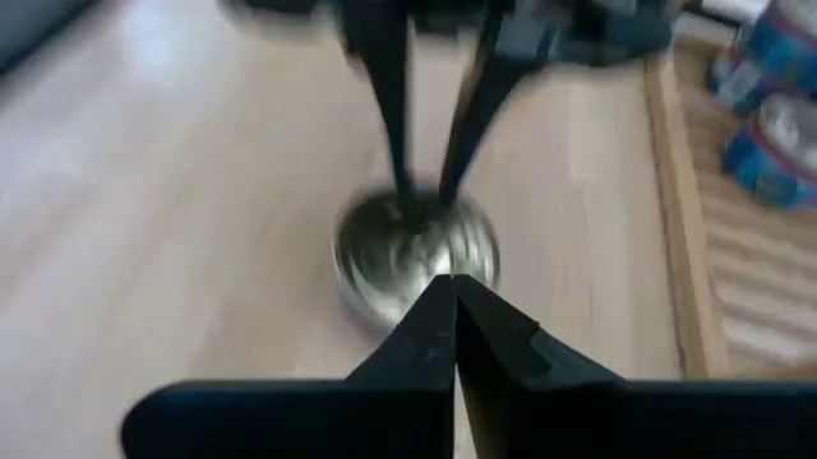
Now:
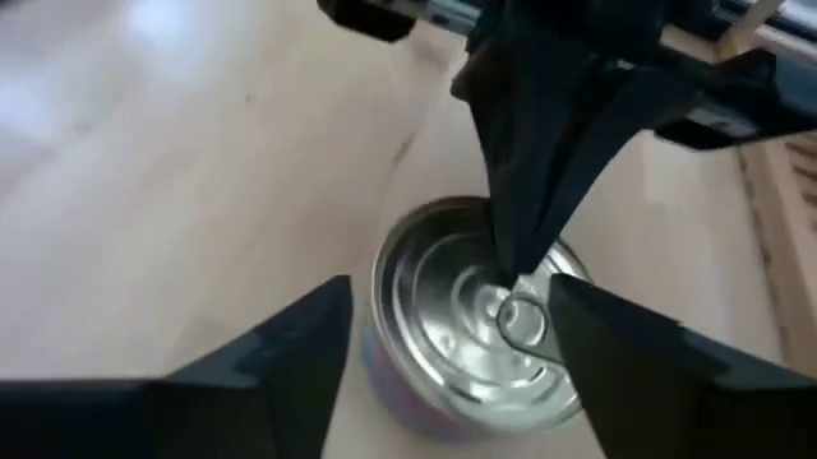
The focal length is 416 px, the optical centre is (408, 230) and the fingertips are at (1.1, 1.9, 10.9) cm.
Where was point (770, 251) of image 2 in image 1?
[669, 230]
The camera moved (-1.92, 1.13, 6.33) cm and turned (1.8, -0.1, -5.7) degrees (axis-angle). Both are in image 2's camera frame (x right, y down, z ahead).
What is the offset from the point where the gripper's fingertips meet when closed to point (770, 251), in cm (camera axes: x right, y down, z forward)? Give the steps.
Same point in image 1: (669, 230)
Lens distortion: small
Corrected for the turn = (669, 230) rotated by (-1.8, 0.1, 5.7) degrees = (668, 269)
Shift in x = 668 - 770 = -102 px
Pixels from centre = 668 - 408 = 260 px
Depth = (focal length * move right - pixels from centre * move ahead) / shift = (416 * (-1.92) - 260 * 6.33) / (-102) = (-798.72 - 1645.8) / (-102) = -2444.52 / (-102) = 24.0 cm
Right of the camera ≈ 21.2 cm
Down from the camera ≈ 1.3 cm
From the fingertips = (right, down, depth) - fingertips = (21.2, 1.3, 24.0) - (1.1, 1.9, 10.9) = (20.1, -0.6, 13.1) cm
If I closed now, would that point be between the fingertips? no
